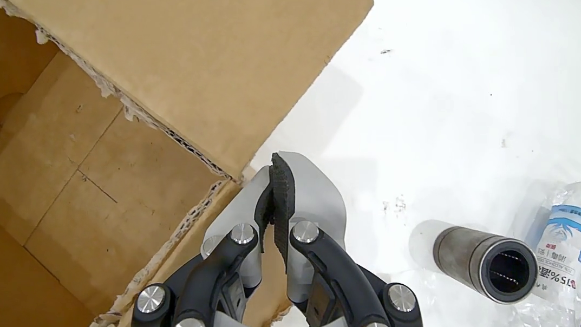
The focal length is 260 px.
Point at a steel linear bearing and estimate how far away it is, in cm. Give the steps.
Location: (474, 262)
Endpoints: (475, 290), (493, 234)
Size in pixels = √((493 - 475)² + (290 - 234)²) = 59 px
Real size ≈ 4.8 cm
Distance = focal length × real size / size in pixels = 260 × 4.8 / 59 = 21.2 cm
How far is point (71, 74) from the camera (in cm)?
28.9
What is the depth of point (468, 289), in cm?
26.5
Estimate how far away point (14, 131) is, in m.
0.28
